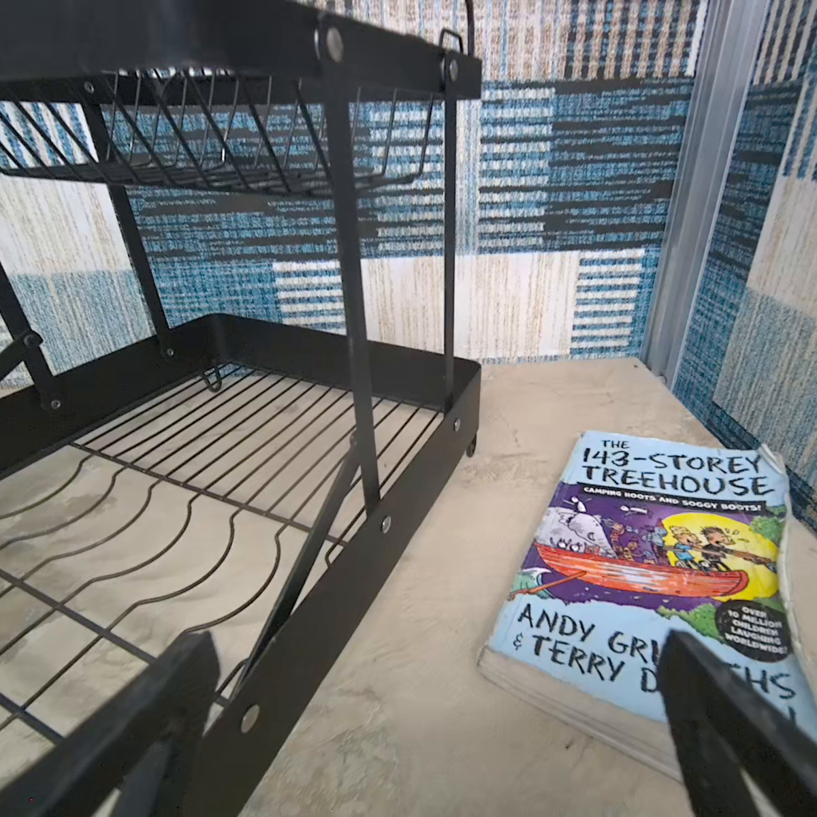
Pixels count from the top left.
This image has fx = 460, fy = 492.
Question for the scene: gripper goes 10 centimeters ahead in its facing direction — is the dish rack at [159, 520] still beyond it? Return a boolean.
True

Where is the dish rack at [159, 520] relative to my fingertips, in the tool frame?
18.8 centimeters to the left, 11.5 centimeters down, 18.1 centimeters forward.

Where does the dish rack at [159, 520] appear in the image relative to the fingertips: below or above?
Above.

